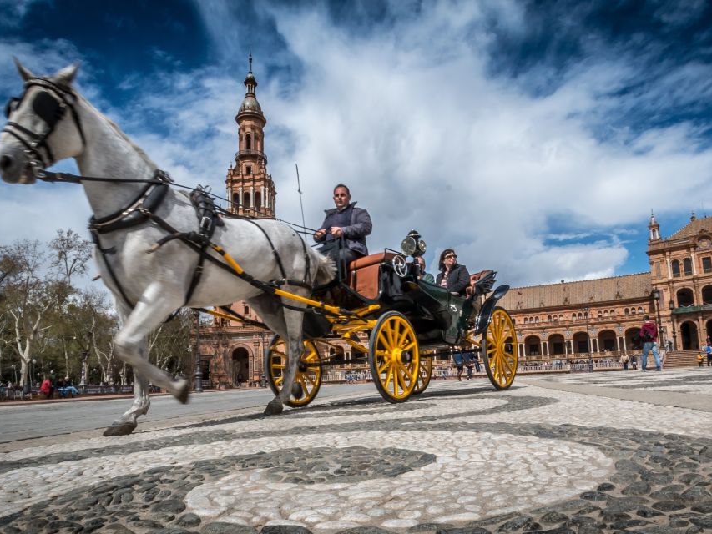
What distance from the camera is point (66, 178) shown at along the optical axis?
11.9 feet

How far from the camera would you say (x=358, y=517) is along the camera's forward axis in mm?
1565

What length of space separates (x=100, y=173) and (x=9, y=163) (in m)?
0.60

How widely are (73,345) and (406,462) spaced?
52.1 m

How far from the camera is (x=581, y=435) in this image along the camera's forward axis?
9.20ft

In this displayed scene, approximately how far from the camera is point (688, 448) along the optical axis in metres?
2.31

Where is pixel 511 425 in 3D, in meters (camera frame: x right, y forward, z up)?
(1.01, 3.35, -1.03)

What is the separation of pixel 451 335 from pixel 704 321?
59080 millimetres

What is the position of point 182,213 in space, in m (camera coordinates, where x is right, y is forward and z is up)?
(-1.36, 4.00, 0.42)

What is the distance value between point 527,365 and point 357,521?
4534 cm

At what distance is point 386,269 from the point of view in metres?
5.84

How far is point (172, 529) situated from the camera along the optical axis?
1.53 meters

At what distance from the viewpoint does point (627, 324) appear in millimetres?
63932

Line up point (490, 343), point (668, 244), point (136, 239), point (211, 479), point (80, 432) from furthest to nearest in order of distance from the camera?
point (668, 244) → point (490, 343) → point (80, 432) → point (136, 239) → point (211, 479)

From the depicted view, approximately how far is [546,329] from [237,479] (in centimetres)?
7321

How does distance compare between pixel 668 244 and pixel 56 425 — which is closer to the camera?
pixel 56 425

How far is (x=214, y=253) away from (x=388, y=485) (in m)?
2.69

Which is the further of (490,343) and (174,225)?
(490,343)

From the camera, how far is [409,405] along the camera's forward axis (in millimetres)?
5290

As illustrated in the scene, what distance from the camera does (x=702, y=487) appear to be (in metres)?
1.70

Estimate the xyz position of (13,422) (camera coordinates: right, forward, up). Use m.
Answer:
(-5.14, 7.69, -2.34)

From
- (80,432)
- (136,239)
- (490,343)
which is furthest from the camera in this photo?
(490,343)
